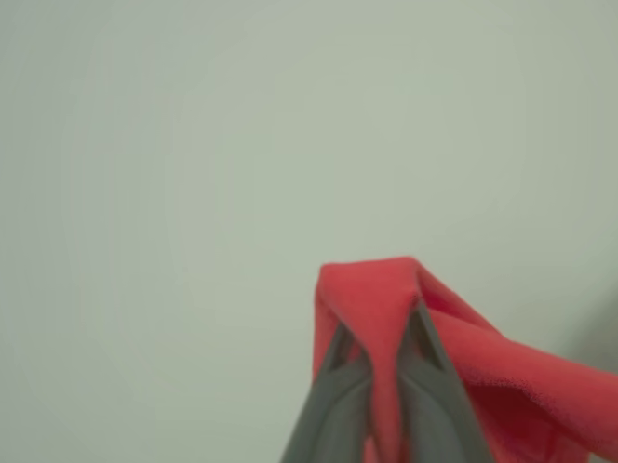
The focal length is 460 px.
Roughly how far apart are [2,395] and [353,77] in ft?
1.24

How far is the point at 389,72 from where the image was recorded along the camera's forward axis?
1.450 feet

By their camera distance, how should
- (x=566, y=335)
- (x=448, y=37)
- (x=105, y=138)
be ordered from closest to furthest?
(x=105, y=138), (x=448, y=37), (x=566, y=335)

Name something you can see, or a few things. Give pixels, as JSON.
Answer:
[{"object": "red cloth", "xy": [504, 399]}]

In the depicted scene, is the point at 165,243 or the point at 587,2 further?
the point at 587,2

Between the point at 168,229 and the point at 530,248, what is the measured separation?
43.3cm

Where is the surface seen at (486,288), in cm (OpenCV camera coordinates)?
(21.8, 7.2, 53.5)

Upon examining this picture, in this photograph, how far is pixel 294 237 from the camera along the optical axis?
1.412 ft

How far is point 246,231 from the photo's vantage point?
412mm

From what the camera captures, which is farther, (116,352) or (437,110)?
(437,110)

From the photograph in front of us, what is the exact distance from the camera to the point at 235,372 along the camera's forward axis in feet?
1.40

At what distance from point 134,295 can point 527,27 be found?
506 millimetres

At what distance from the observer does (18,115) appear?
33.6 cm

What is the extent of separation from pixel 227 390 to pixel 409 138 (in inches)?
11.83

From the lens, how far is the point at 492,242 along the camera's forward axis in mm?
530

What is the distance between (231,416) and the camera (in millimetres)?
427

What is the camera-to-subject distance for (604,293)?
0.63m

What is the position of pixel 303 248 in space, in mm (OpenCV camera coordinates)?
(-4, 17, 436)
